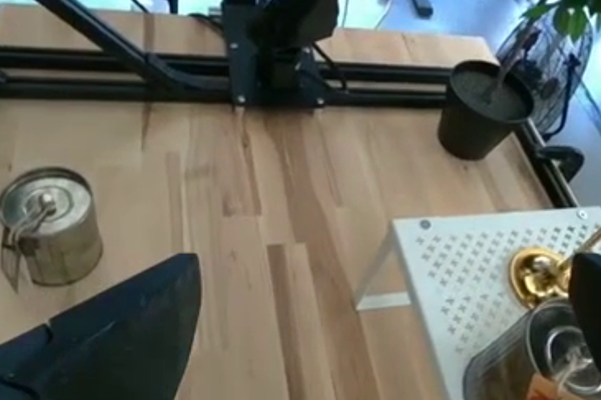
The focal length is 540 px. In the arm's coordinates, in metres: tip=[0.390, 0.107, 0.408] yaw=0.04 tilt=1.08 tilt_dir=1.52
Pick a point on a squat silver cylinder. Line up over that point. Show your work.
Squat silver cylinder: at (45, 206)
Where the gripper would land: below the picture
Gap right in the picture ≈ -0.222 m
Gap up in the picture ≈ 0.230 m
Picture right, in the arm's axes = (cos(yaw), sin(yaw)) = (cos(0.04), sin(0.04)) = (0.999, 0.040)
Picture up, in the arm's axes = (-sin(yaw), cos(yaw)) = (-0.040, 0.999)
Move = gap right × picture right + gap up × picture up = -0.222 × (0.999, 0.040) + 0.230 × (-0.040, 0.999) = (-0.231, 0.221) m
Target = tip + move = (0.390, 0.107) + (-0.231, 0.221) = (0.159, 0.328) m
Length of the move = √((-0.231)² + 0.221²) = 0.320 m
Lined up to begin with (within 0.02 m)? 0.320 ≥ 0.02, so no
